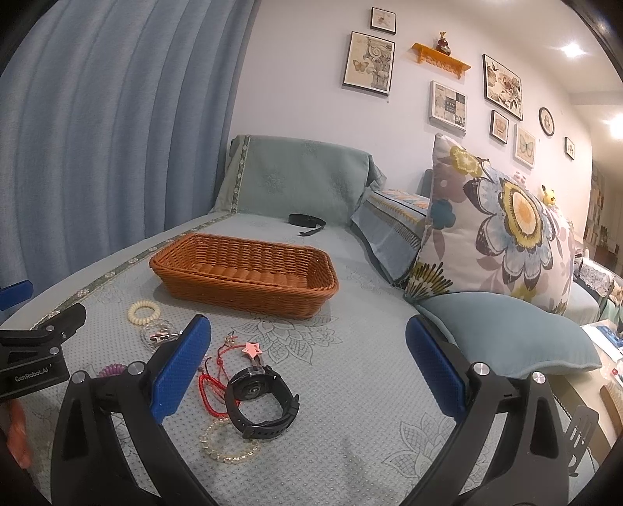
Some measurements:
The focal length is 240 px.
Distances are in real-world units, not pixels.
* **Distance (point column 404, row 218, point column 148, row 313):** 67.2 cm
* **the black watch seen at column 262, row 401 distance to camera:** 20.0 cm
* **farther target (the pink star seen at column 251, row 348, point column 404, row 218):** point column 404, row 218
